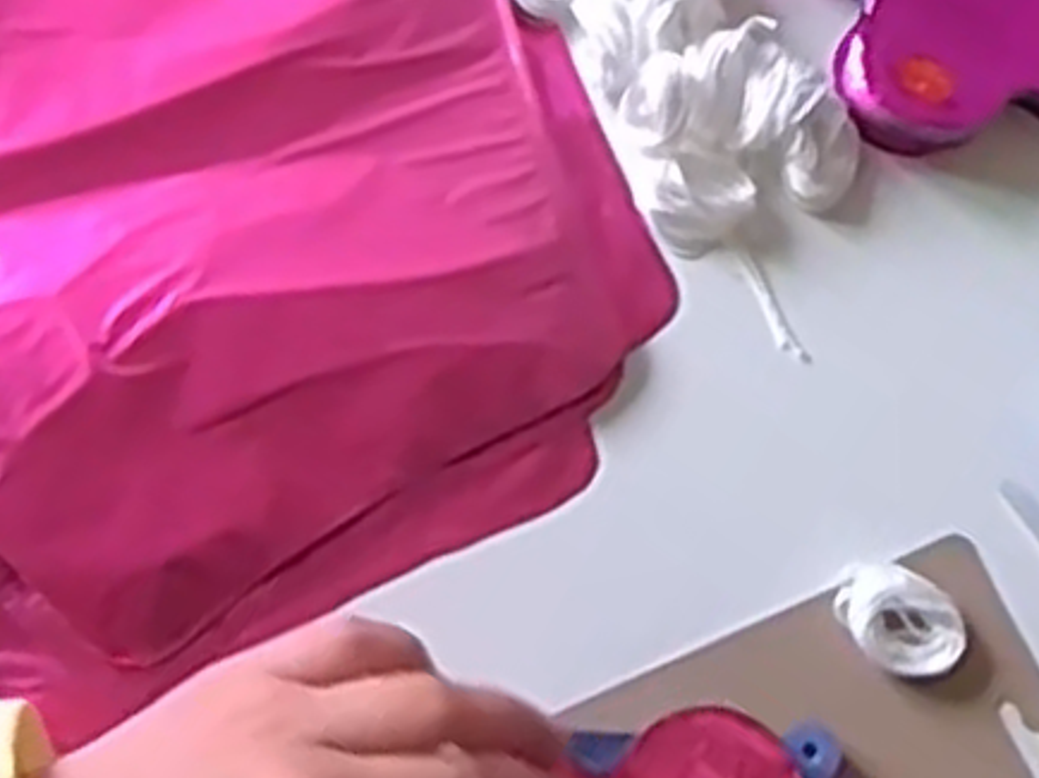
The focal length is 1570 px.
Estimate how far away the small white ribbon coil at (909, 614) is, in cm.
40.5
